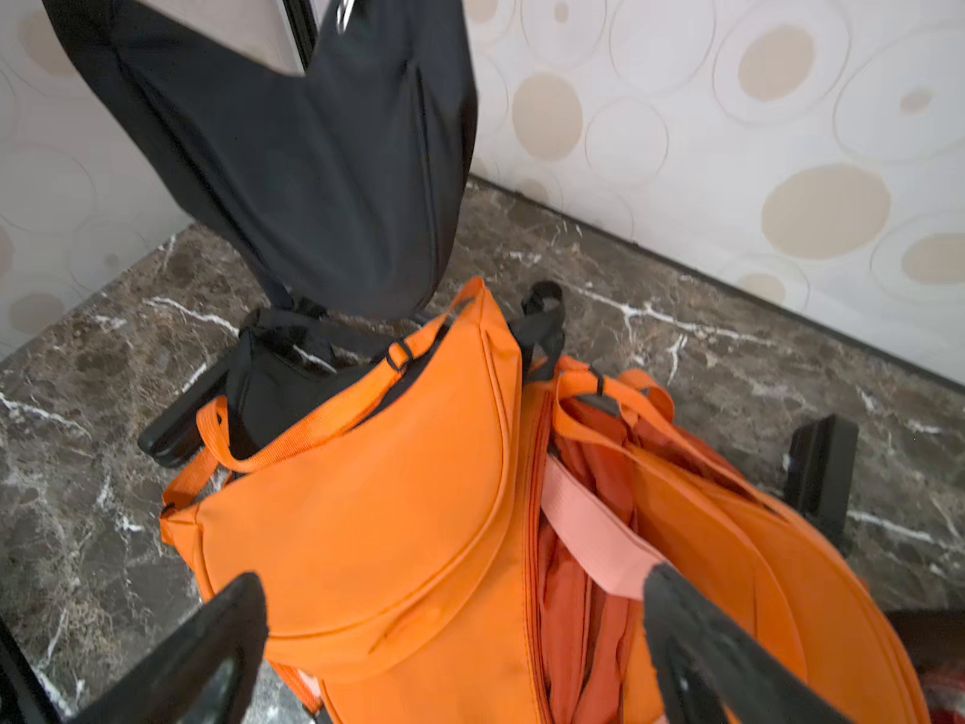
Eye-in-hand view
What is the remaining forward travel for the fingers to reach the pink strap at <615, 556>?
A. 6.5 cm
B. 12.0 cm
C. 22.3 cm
B. 12.0 cm
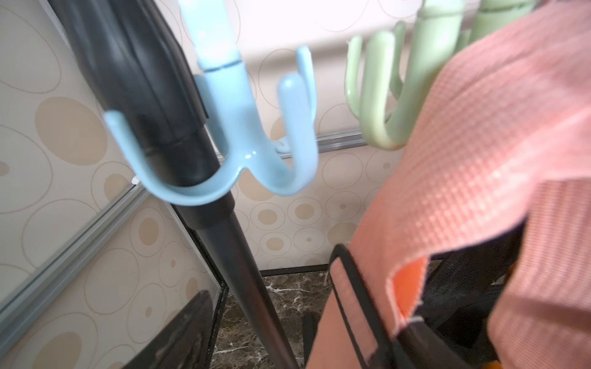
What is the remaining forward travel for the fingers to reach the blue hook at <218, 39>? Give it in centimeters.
1.8 cm
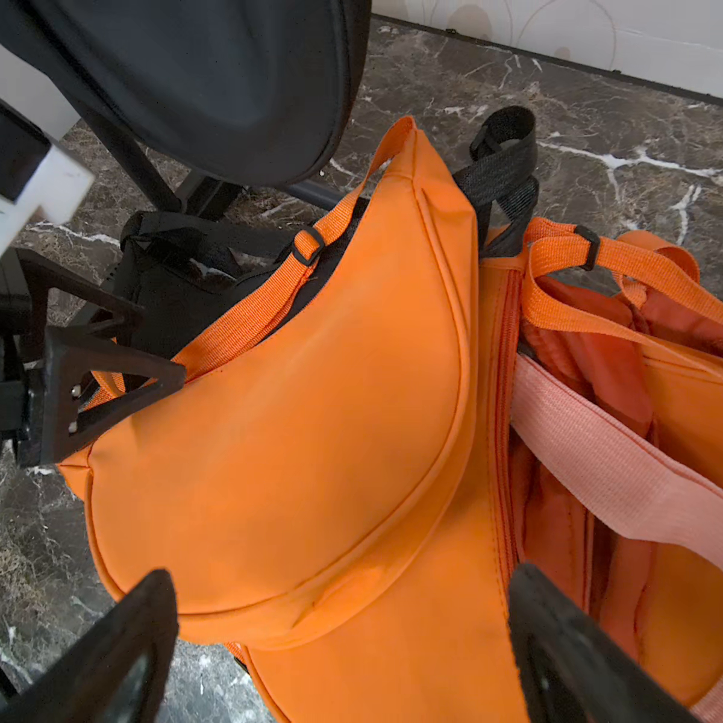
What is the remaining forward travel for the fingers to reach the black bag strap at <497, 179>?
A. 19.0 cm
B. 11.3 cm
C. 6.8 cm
A. 19.0 cm
